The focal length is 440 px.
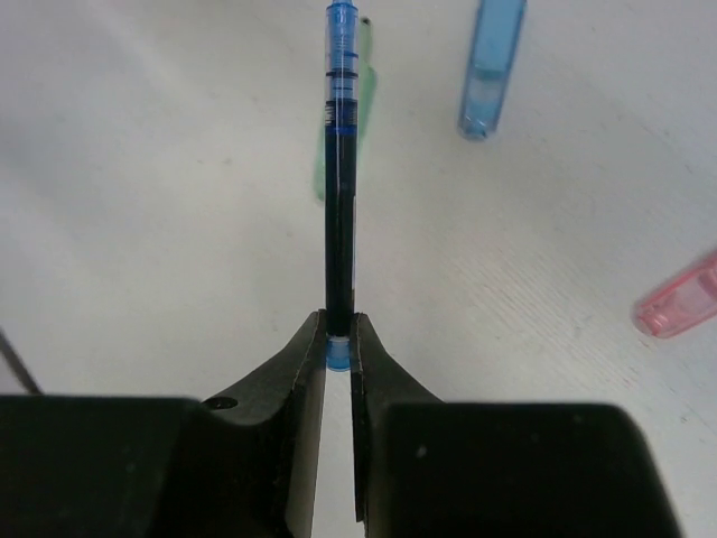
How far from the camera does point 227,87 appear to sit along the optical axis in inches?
11.51

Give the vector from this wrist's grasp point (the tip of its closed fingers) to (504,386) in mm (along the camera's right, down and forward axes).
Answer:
(86, 44, 89)

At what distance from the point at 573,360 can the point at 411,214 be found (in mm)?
119

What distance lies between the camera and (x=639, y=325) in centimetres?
22.5

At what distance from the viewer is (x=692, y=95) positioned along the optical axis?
0.232 metres

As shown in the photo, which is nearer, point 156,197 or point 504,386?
point 504,386

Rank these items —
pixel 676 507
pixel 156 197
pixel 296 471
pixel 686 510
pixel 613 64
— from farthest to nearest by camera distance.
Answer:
pixel 156 197, pixel 613 64, pixel 686 510, pixel 296 471, pixel 676 507

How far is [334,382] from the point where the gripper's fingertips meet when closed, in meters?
0.118

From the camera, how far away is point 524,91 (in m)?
0.251

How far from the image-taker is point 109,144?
0.308m

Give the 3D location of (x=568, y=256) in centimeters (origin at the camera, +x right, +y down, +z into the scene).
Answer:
(11.4, -1.1, 23.8)

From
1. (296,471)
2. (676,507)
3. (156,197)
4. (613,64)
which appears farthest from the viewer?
(156,197)

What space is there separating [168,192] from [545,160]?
238mm

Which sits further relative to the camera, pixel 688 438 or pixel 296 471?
pixel 688 438

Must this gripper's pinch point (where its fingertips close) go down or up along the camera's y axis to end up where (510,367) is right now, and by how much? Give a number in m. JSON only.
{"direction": "down", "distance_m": 0.033}

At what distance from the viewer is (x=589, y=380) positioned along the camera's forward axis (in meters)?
0.229

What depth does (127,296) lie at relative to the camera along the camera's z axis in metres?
0.293

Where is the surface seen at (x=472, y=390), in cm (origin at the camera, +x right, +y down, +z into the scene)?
(6.2, 6.3, 24.1)

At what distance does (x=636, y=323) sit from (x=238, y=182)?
0.246 metres

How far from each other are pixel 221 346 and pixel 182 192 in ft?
0.350

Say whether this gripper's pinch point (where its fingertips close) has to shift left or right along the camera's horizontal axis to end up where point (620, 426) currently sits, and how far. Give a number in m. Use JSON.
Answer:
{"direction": "right", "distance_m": 0.027}

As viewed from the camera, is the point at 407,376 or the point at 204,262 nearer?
the point at 407,376

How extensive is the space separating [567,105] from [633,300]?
0.372 ft

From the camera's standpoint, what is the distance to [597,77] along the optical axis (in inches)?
9.57

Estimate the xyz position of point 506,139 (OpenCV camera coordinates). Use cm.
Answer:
(8.5, -7.8, 25.0)

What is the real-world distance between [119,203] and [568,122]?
0.292 meters

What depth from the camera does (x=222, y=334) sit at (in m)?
0.276
